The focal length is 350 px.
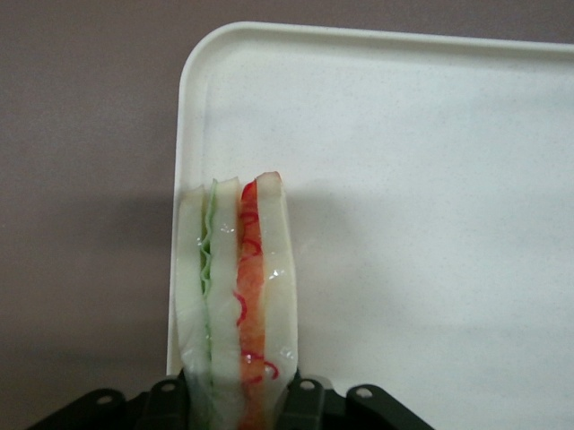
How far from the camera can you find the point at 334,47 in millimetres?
174

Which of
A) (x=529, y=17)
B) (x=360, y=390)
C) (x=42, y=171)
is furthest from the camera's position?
(x=42, y=171)

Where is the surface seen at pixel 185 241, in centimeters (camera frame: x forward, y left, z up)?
(13.9, 4.2, -0.9)

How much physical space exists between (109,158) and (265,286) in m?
0.134

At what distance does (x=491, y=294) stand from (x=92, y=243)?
22.9cm

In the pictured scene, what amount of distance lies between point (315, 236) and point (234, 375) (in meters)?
0.091

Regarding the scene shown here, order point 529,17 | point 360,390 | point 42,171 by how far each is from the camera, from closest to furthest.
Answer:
point 360,390
point 529,17
point 42,171

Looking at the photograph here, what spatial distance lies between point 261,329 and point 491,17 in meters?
0.178

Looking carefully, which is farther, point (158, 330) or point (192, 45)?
point (158, 330)

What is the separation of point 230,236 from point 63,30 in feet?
0.529

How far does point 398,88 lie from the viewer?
0.174 metres

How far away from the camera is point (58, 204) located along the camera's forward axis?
20.8cm

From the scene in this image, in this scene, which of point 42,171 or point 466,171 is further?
point 42,171

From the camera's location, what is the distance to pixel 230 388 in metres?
0.115

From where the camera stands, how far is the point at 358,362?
0.198 metres

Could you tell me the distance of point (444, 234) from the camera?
18.2 cm

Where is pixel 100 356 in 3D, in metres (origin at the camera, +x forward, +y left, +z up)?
(0.220, 0.121, -0.088)

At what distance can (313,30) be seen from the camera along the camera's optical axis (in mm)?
170

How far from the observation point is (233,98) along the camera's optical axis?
183mm

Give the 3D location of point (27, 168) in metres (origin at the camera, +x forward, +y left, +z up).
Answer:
(0.206, 0.156, 0.030)

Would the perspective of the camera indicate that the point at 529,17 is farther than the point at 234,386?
Yes

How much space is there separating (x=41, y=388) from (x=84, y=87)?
0.642 ft

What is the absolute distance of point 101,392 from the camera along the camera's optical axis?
0.351ft
